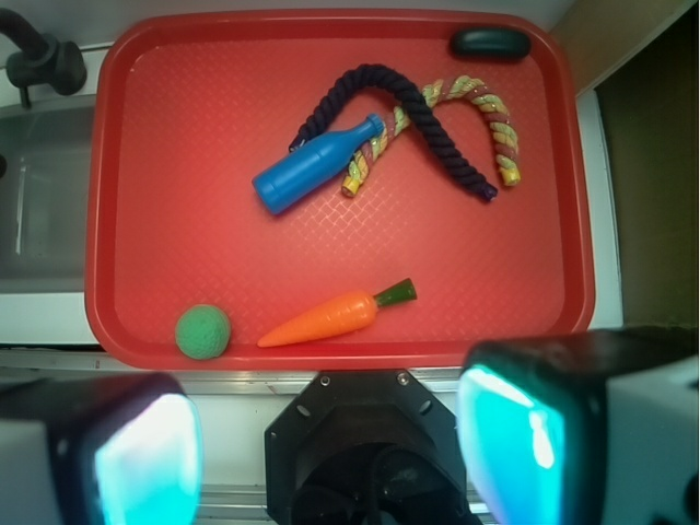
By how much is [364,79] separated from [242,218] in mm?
146

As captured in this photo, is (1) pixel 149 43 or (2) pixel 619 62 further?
(1) pixel 149 43

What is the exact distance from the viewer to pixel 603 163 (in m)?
0.304

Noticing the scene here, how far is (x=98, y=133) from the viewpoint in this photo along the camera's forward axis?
27.3 cm

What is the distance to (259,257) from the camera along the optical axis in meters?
0.281

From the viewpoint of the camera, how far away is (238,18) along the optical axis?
0.286 m

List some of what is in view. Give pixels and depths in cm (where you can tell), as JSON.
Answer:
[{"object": "multicoloured rope", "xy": [500, 129]}, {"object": "orange carrot", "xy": [328, 318], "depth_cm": 26.1}, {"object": "blue bottle", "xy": [314, 166], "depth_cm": 25.9}, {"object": "dark navy rope", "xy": [415, 111]}, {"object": "red tray", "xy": [165, 218], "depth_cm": 28.1}]

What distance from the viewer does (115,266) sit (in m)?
0.276

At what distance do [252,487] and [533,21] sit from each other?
0.458m

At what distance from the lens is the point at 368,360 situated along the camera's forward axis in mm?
266

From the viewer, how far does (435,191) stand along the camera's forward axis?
29.0 centimetres

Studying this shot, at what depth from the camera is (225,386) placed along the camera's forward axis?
275 millimetres

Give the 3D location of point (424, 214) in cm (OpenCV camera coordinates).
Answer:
(7.4, -4.2, 28.8)

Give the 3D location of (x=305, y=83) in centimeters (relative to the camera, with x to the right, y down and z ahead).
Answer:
(-2.2, -15.2, 29.4)

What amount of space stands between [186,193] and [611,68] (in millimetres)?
350

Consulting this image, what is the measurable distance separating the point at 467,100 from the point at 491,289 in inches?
6.30

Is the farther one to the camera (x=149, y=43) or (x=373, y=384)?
(x=149, y=43)
